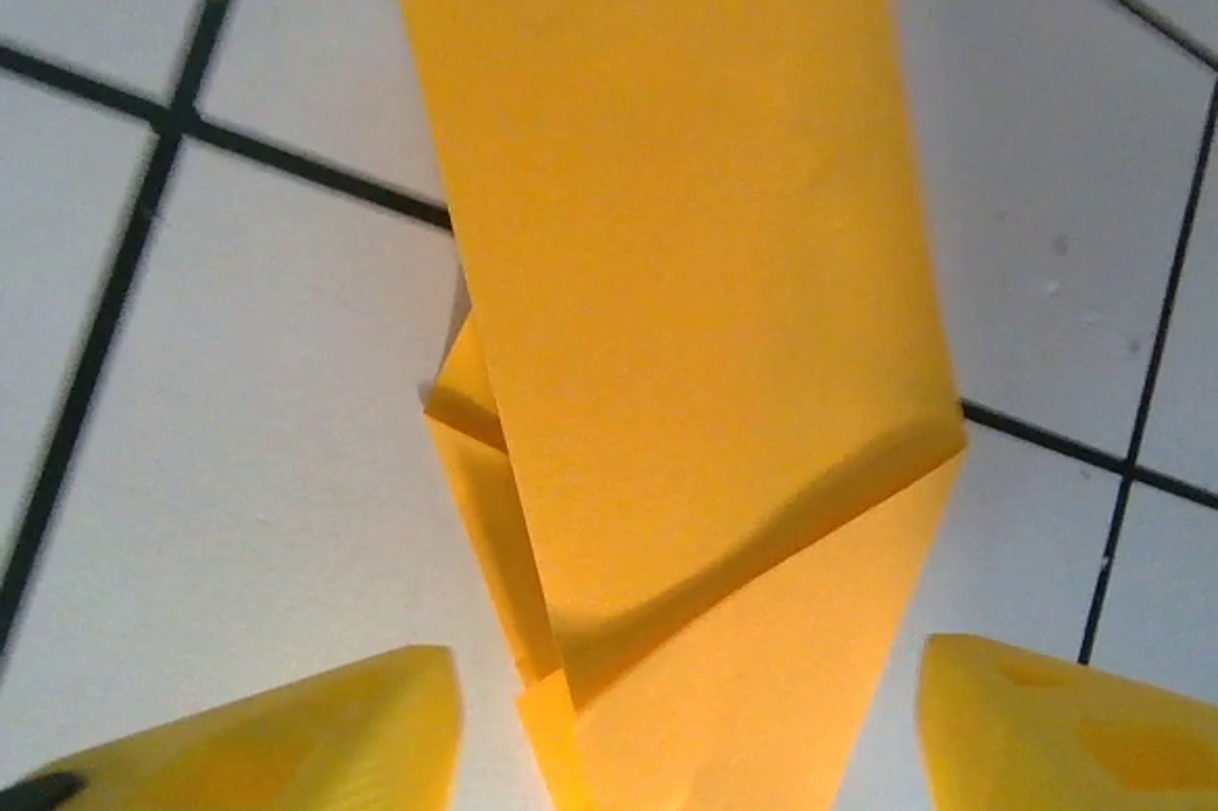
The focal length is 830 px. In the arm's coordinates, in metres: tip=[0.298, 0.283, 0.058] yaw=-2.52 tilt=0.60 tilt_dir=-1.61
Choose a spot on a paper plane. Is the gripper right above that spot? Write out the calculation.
Paper plane: at (689, 290)
Where the gripper would land: (595, 610)
Gap right in the image ≈ 0.018 m
Gap up in the image ≈ 0.049 m
Image right, in the arm's axes = (cos(yaw), sin(yaw)) = (cos(-2.52), sin(-2.52)) = (-0.813, -0.582)
Image up, in the arm's axes = (-sin(yaw), cos(yaw)) = (0.582, -0.813)
Move = gap right × image right + gap up × image up = 0.018 × (-0.813, -0.582) + 0.049 × (0.582, -0.813) = (0.014, -0.050) m
Goal = tip + move = (0.298, 0.283) + (0.014, -0.050) = (0.312, 0.233) m
Distance to move = √(0.014² + (-0.050)²) = 0.052 m
Lined up (within 0.02 m)? 0.052 ≥ 0.02, so no
